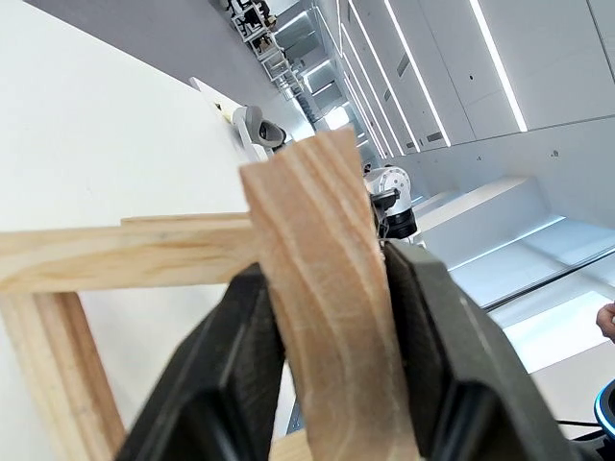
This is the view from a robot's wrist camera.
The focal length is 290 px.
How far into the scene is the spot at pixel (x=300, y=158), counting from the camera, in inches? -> 2.9 in, roughly.
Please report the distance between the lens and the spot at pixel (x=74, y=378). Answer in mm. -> Approximately 128 mm.
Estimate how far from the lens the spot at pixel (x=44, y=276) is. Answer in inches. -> Somewhere near 4.4 in.
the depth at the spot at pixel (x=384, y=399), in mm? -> Somewhere near 71 mm.
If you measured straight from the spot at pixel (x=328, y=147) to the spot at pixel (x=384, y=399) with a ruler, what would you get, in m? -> 0.064 m or so.
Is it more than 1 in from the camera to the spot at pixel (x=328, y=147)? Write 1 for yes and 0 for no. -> 1
